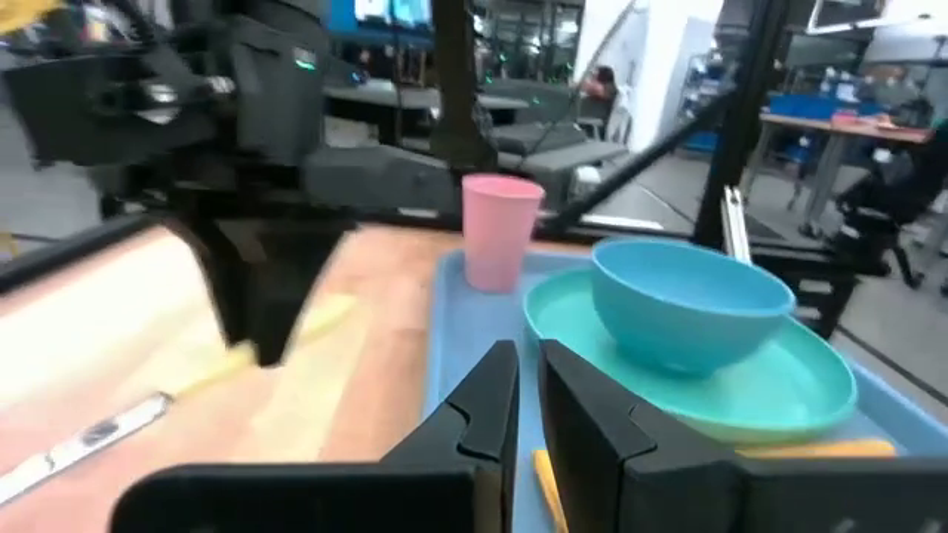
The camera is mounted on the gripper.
What would a ruler say the pink cup at x=501, y=197 is, lengthwise in m? Reply in plain English. Answer: Approximately 0.123 meters.
The pink cup at x=501, y=197: how wide in m? Reply in plain English. Answer: 0.068 meters wide.
